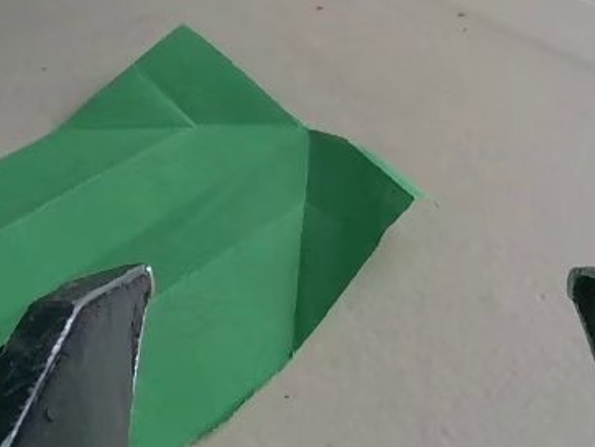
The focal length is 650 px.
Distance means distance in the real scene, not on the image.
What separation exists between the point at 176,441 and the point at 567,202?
5.49 inches

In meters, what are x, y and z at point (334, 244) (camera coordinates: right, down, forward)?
(0.012, 0.006, 0.202)

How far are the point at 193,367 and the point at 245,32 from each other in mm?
170

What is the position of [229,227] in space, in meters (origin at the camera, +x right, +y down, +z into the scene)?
(-0.022, 0.001, 0.213)

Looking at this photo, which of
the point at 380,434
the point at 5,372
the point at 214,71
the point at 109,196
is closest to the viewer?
the point at 5,372

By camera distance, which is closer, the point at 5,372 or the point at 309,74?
the point at 5,372

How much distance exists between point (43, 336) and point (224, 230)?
0.139 m

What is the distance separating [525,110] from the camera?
0.238 metres

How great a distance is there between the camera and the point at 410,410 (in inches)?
6.40

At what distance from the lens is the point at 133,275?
101 mm

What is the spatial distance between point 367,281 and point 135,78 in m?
0.142

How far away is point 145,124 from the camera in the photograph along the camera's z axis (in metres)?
0.252

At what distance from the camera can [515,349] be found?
17.1 cm

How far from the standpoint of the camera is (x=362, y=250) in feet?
0.652

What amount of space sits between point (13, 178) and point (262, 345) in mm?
121

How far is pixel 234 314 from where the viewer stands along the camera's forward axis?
7.44 inches

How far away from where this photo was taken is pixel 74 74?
281 mm

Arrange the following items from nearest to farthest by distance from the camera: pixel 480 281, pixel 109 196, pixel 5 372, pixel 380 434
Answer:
1. pixel 5 372
2. pixel 380 434
3. pixel 480 281
4. pixel 109 196

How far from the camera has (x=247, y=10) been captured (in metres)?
0.304

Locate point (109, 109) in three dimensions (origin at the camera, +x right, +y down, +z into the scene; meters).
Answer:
(-0.075, -0.046, 0.259)

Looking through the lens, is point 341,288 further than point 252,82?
No

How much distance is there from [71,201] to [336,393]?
119 millimetres

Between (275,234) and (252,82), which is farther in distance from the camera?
(252,82)
